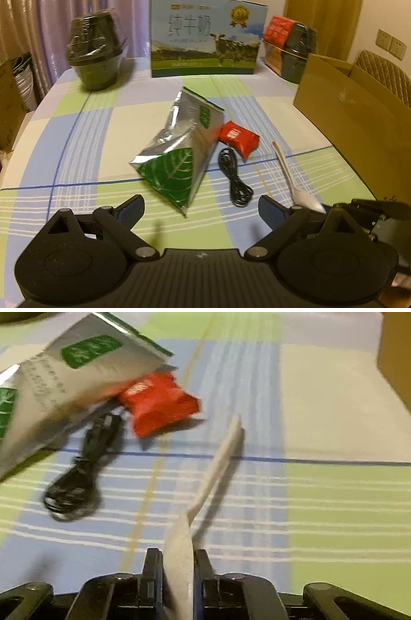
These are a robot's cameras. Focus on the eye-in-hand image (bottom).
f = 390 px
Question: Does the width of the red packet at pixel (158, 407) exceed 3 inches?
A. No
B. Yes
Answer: A

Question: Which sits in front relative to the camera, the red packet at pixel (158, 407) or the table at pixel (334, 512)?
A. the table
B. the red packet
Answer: A

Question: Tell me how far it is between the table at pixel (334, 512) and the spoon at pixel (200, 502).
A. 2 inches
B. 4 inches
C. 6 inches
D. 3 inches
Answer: D

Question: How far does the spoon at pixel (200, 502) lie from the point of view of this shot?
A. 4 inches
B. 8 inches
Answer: B

